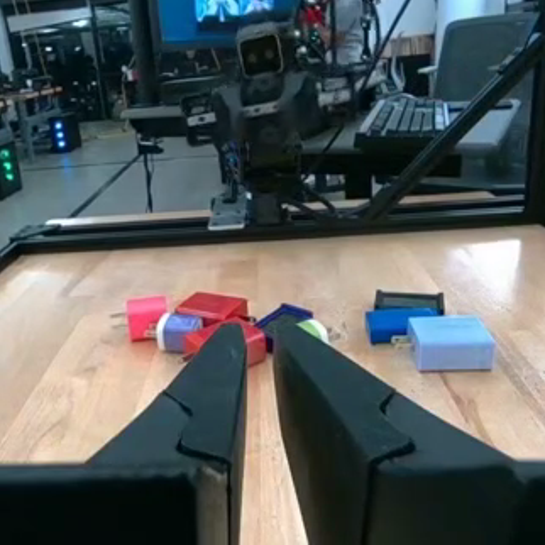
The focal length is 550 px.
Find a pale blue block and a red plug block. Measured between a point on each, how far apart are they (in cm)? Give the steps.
Pale blue block: at (454, 342), depth ≈ 41.6 cm
Red plug block: at (212, 307), depth ≈ 49.7 cm
Offset in the image plane ≈ 18.4 cm
Depth offset = 49.7 - 41.6 = 8.1 cm
Distance = sqrt(offset in the image plane^2 + depth offset^2) = sqrt(18.4^2 + 8.1^2) = 20.1 cm
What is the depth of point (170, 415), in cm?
6.8
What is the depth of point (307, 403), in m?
0.081
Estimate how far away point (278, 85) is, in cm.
57.4
